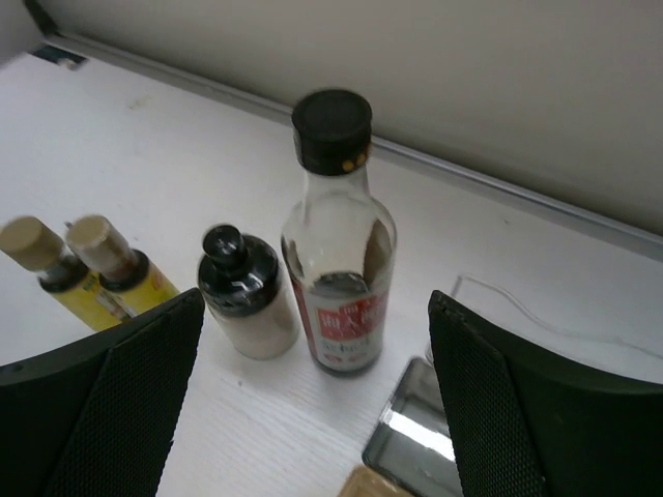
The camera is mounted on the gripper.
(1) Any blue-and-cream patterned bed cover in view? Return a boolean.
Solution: False
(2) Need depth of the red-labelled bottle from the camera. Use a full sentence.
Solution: The red-labelled bottle has a depth from the camera of 0.209 m.
